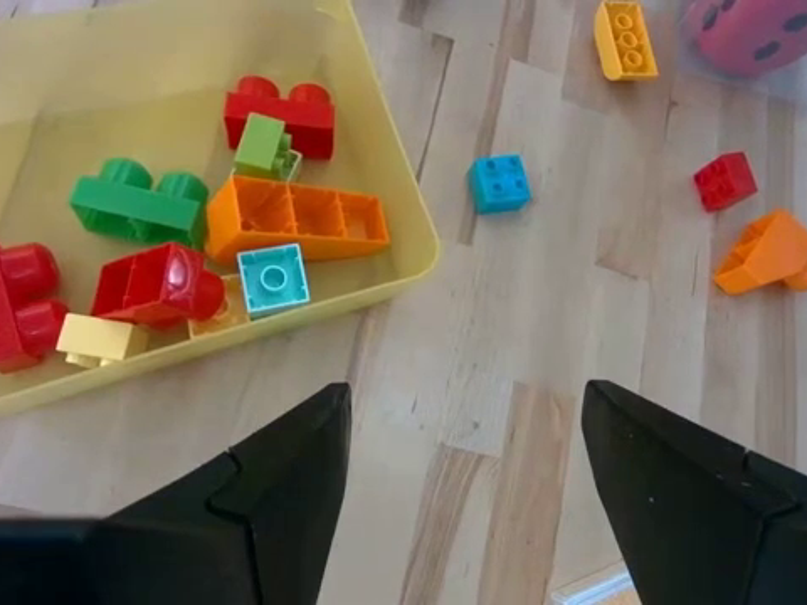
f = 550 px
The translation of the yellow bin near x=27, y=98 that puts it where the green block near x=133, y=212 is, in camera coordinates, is 8.0 centimetres to the right, 7.3 centimetres down and 3.0 centimetres back.
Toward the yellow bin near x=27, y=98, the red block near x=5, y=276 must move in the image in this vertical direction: up.
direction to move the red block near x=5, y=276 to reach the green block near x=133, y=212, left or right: right
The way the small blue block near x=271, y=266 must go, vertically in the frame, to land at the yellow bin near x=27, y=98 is up.
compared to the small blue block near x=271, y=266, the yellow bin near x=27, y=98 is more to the left in this shot.
